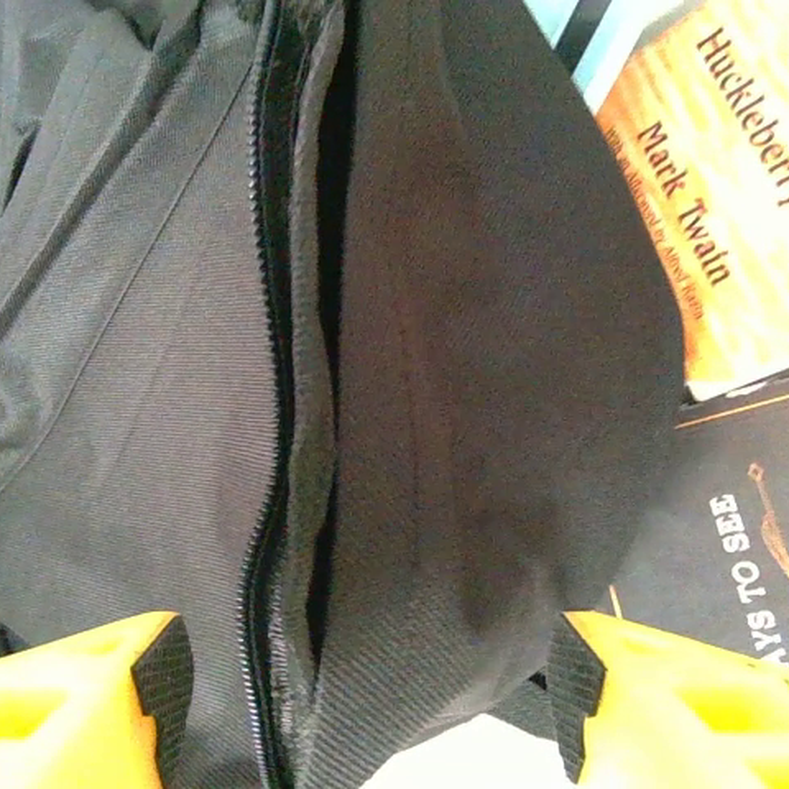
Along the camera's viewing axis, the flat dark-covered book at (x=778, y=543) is 18.0 centimeters out.
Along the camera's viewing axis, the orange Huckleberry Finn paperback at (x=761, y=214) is 17.2 centimeters out.
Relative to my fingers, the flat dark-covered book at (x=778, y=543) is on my right.
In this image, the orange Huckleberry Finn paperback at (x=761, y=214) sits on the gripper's right.
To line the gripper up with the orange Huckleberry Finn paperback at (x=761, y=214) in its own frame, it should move 10.6 centimeters to the right and 4.3 centimeters up.
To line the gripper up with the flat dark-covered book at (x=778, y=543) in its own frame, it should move 11.5 centimeters to the right and 4.2 centimeters down.
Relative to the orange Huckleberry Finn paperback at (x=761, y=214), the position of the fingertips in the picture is lower.
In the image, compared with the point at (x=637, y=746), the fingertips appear higher.
